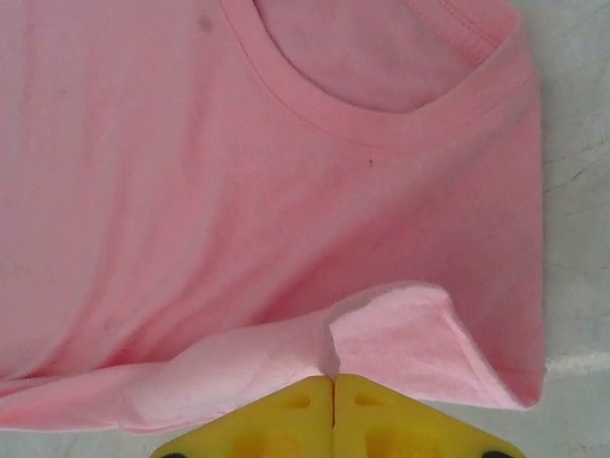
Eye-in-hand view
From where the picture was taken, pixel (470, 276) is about 8 in away.
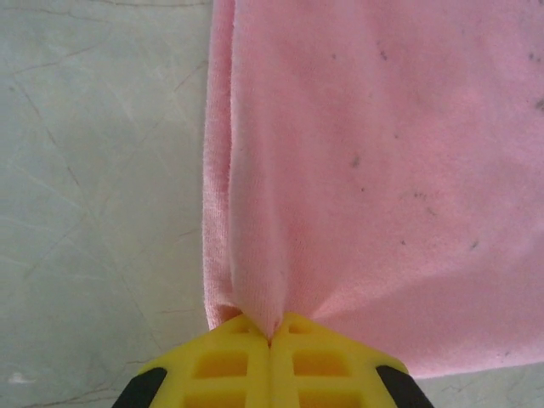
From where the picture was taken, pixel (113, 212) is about 3 in away.
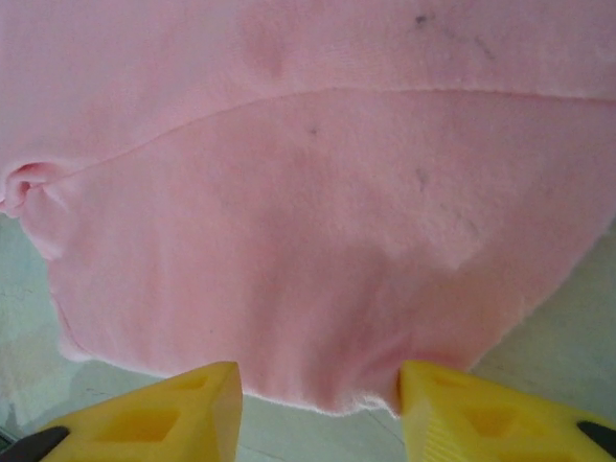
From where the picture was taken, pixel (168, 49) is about 4 in away.
